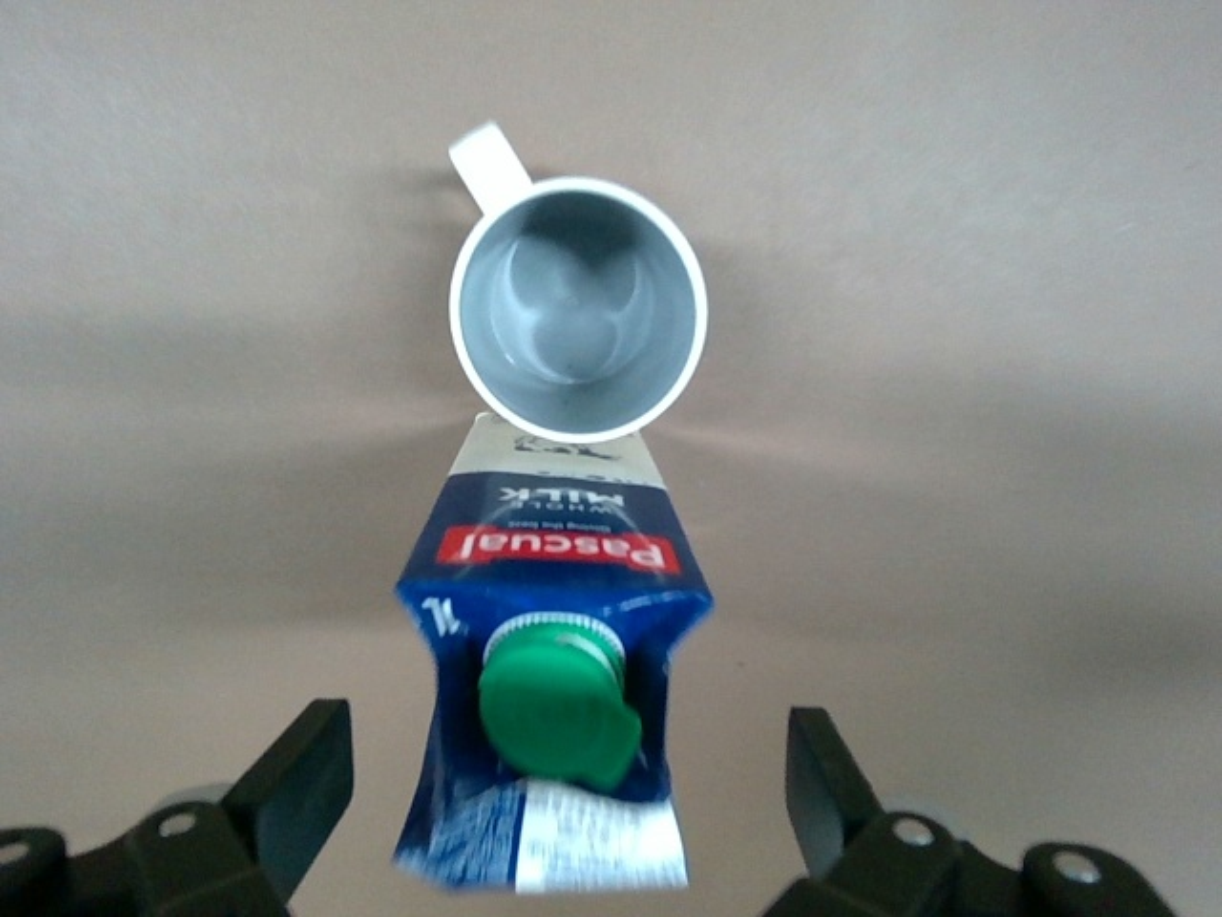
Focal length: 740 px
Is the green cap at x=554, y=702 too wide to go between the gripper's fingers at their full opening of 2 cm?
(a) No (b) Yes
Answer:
(b) Yes
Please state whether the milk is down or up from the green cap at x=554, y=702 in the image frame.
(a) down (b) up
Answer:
(b) up
